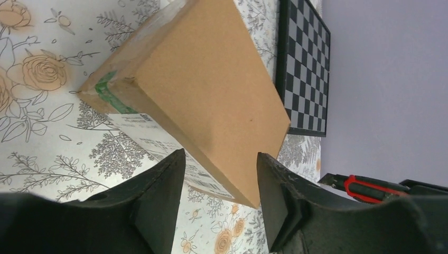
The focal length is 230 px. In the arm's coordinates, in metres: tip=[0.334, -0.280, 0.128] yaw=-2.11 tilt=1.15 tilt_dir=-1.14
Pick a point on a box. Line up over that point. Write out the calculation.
Box: pixel (181, 88)
Where the gripper would land: (189, 154)
Offset right in the picture ≈ -0.016 m
Offset up in the picture ≈ 0.045 m
Picture right, in the arm's axes = (cos(yaw), sin(yaw)) = (cos(-2.11), sin(-2.11)) = (-0.513, -0.858)
Picture up, in the arm's axes = (-sin(yaw), cos(yaw)) = (0.858, -0.513)
Move = offset right × picture right + offset up × picture up = -0.016 × (-0.513, -0.858) + 0.045 × (0.858, -0.513) = (0.047, -0.009) m
Target = tip + move = (0.334, -0.280) + (0.047, -0.009) = (0.381, -0.289) m
Length of the move = √(0.047² + (-0.009)²) = 0.048 m
Lined up already (within 0.02 m)? 0.048 ≥ 0.02, so no
